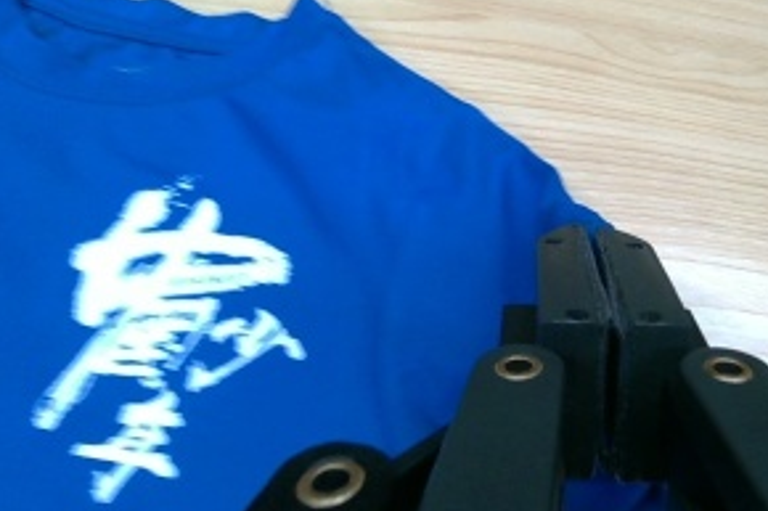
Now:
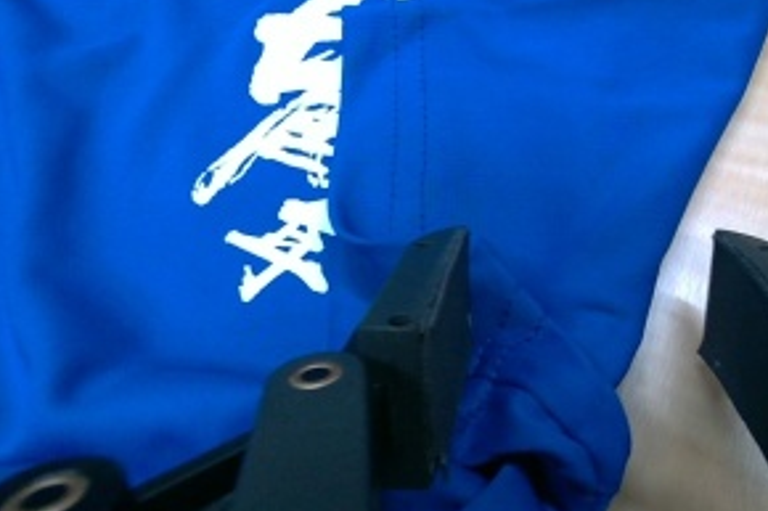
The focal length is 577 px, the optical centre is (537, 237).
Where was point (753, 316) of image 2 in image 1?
on the gripper
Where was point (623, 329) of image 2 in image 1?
out of view
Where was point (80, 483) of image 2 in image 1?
on the gripper
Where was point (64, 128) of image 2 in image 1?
out of view
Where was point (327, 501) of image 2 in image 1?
on the gripper
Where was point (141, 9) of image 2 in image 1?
out of view
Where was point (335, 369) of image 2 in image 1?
on the gripper
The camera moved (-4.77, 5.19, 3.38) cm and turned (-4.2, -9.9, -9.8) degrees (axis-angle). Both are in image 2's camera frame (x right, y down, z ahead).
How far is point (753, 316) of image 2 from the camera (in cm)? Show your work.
Same point in image 1: it moves with the camera, so can't triangulate
Estimated depth ≈ 7.9 cm
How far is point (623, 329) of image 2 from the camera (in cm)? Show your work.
Same point in image 1: out of view, so can't triangulate
Estimated depth ≈ 9.9 cm
